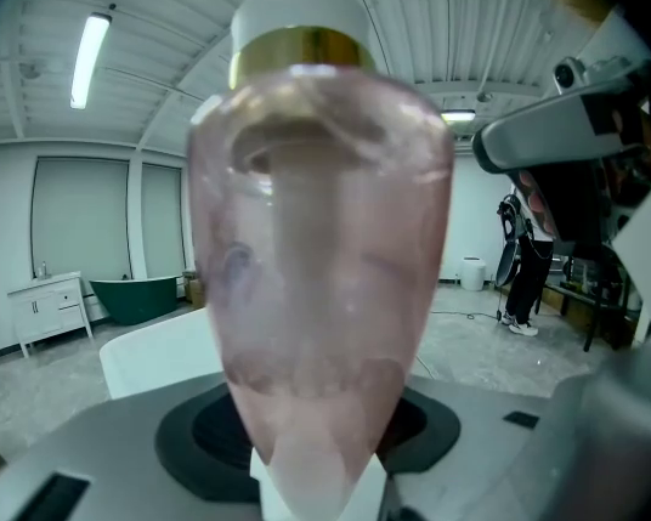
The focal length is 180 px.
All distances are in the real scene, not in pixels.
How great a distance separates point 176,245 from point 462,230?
17.458ft

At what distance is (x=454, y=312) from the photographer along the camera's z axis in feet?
6.133

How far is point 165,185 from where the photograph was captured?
247.8 cm

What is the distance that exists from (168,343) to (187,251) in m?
3.192

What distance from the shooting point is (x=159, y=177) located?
7.750 feet

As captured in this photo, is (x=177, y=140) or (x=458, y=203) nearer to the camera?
(x=177, y=140)

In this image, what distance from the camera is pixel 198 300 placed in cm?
208.0

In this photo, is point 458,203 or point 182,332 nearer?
point 182,332

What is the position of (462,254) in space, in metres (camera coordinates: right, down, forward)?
(2.647, -0.163, 3.181)

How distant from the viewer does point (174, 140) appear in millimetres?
2220

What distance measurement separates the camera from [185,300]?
2.637m

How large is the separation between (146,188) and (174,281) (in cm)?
171.0

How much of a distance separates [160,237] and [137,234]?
0.433 m

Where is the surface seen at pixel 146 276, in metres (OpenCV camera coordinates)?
(-2.813, 0.186, 2.118)

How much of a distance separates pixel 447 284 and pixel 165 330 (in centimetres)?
401.9

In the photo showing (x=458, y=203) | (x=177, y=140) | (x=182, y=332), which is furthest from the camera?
(x=458, y=203)

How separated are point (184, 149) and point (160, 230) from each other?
1.501 meters

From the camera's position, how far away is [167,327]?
0.456m

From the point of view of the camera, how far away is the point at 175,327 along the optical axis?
18.94 inches

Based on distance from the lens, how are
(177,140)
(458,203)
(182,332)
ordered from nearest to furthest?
1. (182,332)
2. (177,140)
3. (458,203)

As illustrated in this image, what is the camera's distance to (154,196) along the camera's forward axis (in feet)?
7.576

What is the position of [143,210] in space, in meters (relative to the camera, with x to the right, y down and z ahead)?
(-2.917, -0.903, 2.150)
